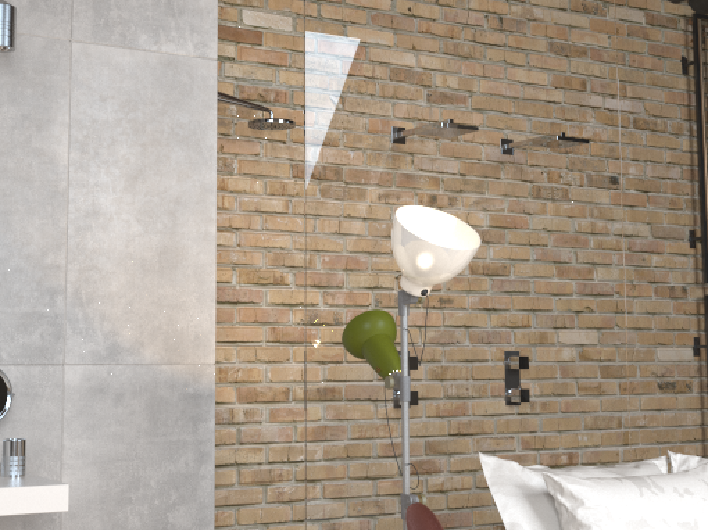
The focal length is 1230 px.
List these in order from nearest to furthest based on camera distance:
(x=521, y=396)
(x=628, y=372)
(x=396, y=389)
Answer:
(x=396, y=389) < (x=521, y=396) < (x=628, y=372)

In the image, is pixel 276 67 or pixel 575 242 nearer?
pixel 575 242

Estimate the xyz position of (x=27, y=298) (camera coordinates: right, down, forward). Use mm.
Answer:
(-1101, 115, 4099)

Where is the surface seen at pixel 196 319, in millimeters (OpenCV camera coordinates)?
(-570, 198, 4443)

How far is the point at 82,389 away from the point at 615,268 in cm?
203

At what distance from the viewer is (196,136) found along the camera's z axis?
4489 mm

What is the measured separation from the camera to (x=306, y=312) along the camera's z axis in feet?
13.0

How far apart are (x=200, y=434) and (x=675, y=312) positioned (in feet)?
6.22

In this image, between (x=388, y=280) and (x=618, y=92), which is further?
(x=618, y=92)

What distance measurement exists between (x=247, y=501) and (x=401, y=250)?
6.01 feet

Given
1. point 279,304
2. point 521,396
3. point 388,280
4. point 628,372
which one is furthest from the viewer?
point 279,304

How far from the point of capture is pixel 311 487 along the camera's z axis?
394cm

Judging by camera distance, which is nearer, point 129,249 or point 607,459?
point 129,249

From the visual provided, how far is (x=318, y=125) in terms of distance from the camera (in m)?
4.03

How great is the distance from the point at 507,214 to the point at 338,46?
0.89 metres

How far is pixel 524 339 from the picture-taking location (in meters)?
4.46

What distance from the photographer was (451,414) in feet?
14.0

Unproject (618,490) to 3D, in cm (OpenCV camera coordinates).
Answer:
(82, 70, 393)

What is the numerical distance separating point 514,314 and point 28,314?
170cm

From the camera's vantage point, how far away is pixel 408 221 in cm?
371

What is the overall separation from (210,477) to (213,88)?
4.67ft

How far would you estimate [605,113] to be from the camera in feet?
15.6

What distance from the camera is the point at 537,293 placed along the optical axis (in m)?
4.51
